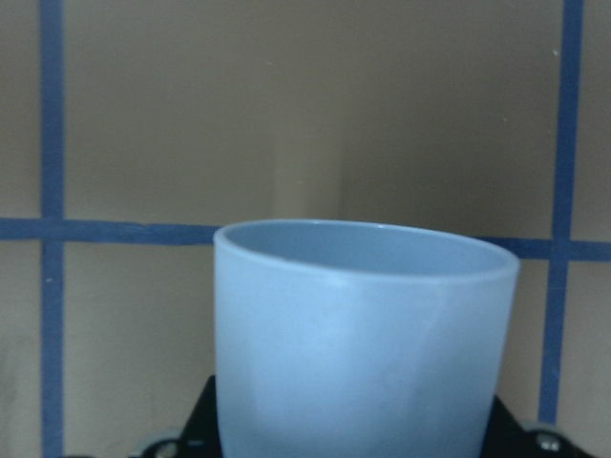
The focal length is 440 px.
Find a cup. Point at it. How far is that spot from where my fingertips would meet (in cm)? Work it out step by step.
Where the fingertips would meet: pixel (340, 390), depth: about 16.0 cm
Cup: pixel (361, 331), depth: about 9.8 cm
Forward = object depth - fingertip depth = 9.8 - 16.0 = -6.2 cm
Right of the fingertips: about 0.0 cm
Down from the fingertips: about -3.6 cm
Total distance = sqrt(forward^2 + right^2 + down^2) = sqrt((-6.2)^2 + 0.0^2 + (-3.6)^2) = 7.2 cm
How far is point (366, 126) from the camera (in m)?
0.20
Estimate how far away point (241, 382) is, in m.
0.11
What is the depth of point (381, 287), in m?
0.10
